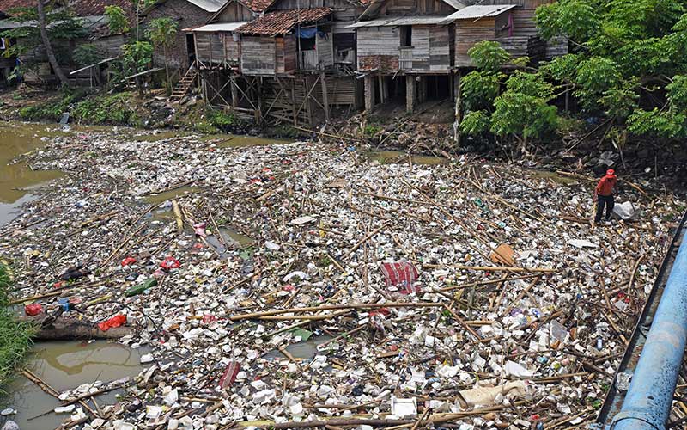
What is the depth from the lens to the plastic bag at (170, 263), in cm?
1074.2
